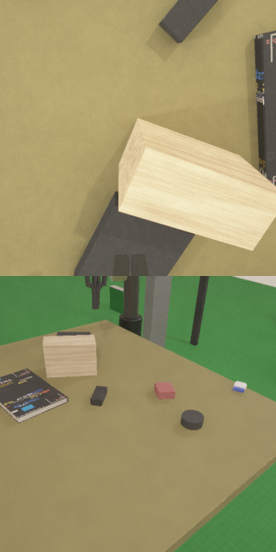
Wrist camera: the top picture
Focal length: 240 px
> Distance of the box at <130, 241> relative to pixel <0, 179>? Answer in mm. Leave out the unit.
175
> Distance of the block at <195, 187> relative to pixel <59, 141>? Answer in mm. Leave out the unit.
162
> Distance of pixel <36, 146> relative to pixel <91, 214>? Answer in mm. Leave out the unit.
112
